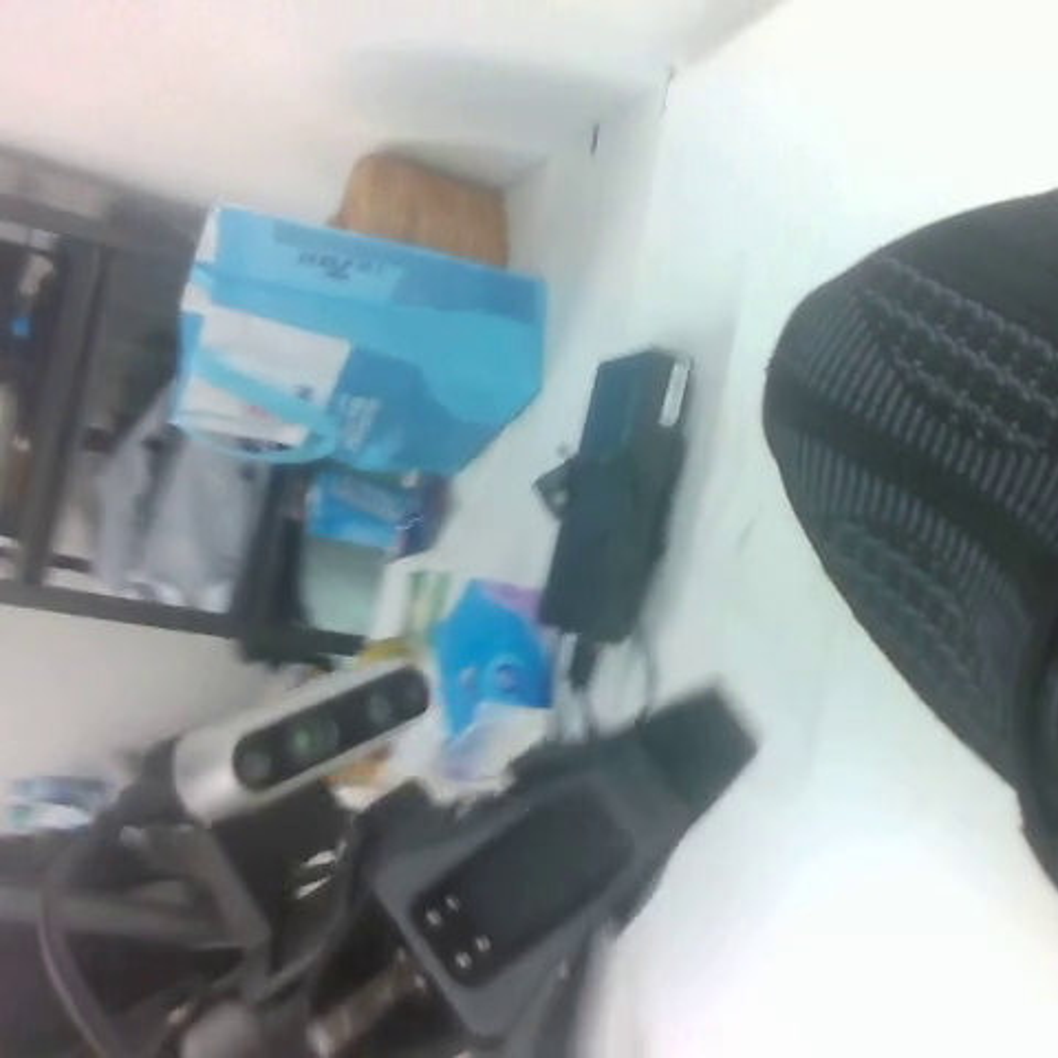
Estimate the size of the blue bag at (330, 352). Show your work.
Actual size ≈ 31.6 cm
Endpoints: (182, 320), (531, 396)
Size in pixels = √((531 − 182)² + (396 − 320)²) = 357 px
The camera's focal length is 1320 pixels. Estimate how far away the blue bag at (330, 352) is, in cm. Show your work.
Distance = focal length × actual size / size in pixels = 1320 × 31.6 / 357 = 116.8 cm
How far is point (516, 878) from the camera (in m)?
0.316
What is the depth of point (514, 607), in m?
0.994
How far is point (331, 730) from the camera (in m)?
0.413
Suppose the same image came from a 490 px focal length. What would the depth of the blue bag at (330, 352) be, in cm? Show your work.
Distance = focal length × actual size / size in pixels = 490 × 31.6 / 357 = 43.4 cm
